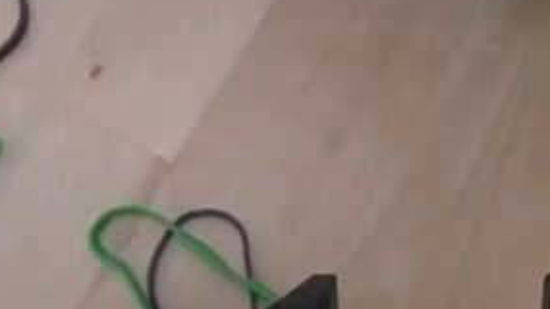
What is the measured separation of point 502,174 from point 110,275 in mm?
141

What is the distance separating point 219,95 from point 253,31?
27mm

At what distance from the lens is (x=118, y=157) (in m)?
0.219

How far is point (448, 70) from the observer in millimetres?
233

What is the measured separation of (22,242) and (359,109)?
0.119 metres

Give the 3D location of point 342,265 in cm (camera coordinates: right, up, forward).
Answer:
(2.4, -3.8, 21.4)

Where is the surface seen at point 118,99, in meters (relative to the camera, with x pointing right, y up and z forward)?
(-0.051, 0.018, 0.224)

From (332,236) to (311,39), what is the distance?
7.2cm

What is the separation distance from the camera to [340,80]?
229 mm

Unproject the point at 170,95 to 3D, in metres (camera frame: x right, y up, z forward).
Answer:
(-0.034, 0.020, 0.225)

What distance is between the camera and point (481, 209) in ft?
0.725

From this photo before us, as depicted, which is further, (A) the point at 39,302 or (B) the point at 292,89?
(B) the point at 292,89

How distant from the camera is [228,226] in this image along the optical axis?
0.706ft

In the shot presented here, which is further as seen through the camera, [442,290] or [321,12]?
[321,12]

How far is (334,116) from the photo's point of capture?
0.226 m

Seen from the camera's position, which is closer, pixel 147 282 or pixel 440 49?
pixel 147 282

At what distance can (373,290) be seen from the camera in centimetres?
21.2

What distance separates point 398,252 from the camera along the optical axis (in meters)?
0.216

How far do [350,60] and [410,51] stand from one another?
0.023 meters

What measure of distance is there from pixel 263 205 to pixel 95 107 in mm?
64

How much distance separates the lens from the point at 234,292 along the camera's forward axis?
0.210 metres
